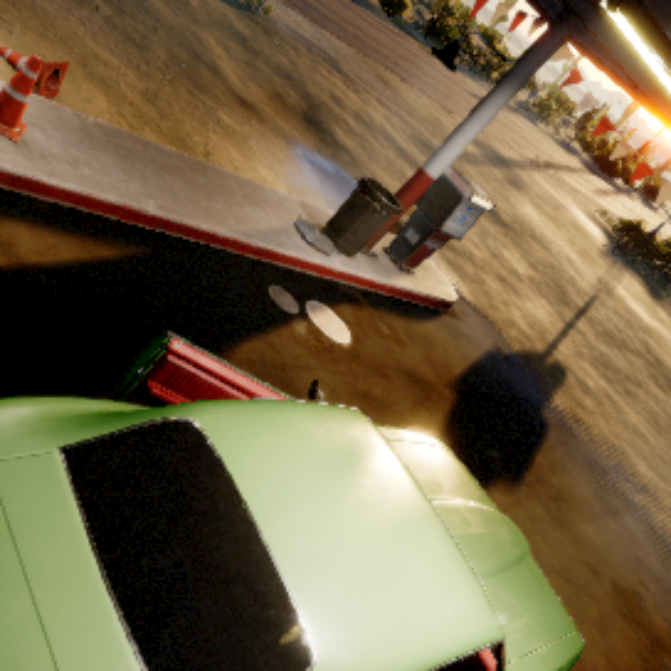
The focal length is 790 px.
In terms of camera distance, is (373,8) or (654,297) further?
(373,8)

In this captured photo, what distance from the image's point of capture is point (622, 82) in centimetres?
1263

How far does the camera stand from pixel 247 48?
49.4 feet

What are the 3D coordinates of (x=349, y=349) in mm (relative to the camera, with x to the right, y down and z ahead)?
(123, 156, 8911)

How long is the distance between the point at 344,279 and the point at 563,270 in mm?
12677

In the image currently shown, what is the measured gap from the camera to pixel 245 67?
14067 millimetres

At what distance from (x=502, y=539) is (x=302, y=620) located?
10.0ft

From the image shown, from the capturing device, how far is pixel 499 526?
5.90 meters

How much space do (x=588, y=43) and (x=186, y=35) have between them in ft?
21.3

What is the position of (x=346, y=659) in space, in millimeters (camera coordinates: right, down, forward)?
(33, 1244, 3034)

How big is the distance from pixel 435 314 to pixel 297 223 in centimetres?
309

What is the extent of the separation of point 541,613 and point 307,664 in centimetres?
295

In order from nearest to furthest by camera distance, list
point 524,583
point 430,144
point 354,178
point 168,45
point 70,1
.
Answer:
point 524,583, point 70,1, point 168,45, point 354,178, point 430,144

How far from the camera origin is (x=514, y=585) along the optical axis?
5.38 meters

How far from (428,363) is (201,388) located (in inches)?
231

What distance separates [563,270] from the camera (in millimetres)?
21450

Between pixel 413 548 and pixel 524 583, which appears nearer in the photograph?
pixel 413 548

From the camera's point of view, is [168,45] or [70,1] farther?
[168,45]

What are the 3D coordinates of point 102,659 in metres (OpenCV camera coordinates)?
(-0.81, 1.12, 2.67)

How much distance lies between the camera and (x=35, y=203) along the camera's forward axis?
6535 mm

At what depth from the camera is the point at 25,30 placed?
8.86 meters

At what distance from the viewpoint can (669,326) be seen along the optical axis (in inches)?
1061

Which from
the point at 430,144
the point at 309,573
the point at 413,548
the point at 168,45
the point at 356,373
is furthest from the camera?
the point at 430,144
